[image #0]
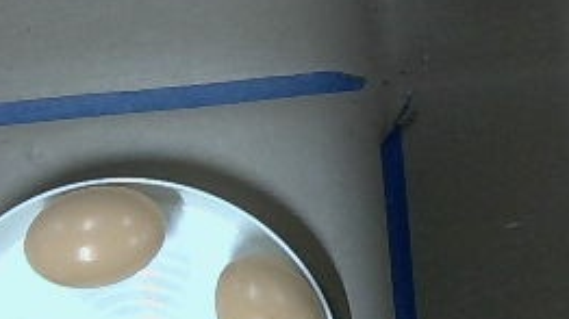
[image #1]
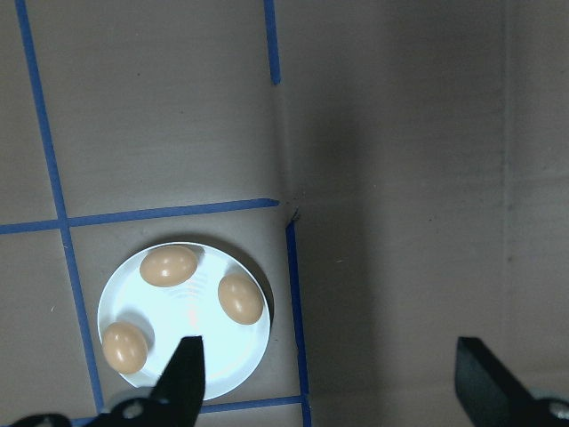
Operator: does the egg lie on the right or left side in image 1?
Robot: Left
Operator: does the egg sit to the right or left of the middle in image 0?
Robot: Left
